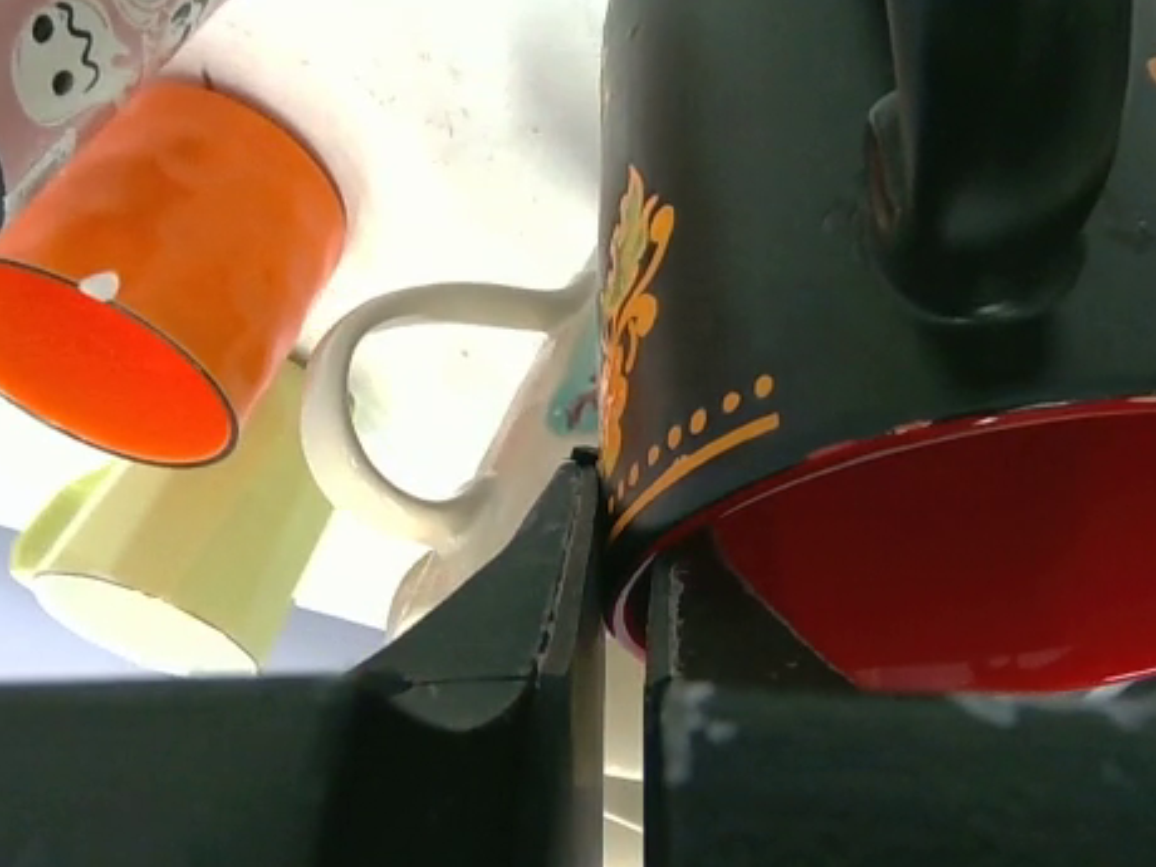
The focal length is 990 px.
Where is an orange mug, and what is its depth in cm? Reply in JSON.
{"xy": [134, 307], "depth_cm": 24.5}
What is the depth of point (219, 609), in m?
0.329
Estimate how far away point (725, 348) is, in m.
0.105
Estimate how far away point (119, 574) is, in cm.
31.8
